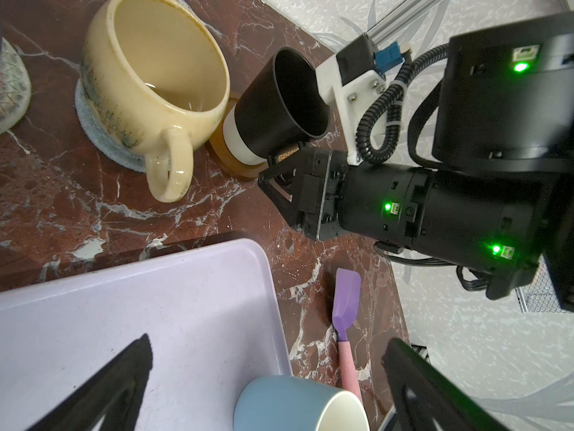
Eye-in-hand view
Which is nearest the camera out of the surface at (295, 74) and the surface at (363, 179)?
The surface at (363, 179)
Please tell me the depth of the amber-brown coaster as seen from the camera. A rough figure will do. Write numbers in words. (Use "null" if it's out of view.)
Two hundred eighty-four millimetres
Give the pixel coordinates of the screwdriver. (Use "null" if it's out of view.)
null
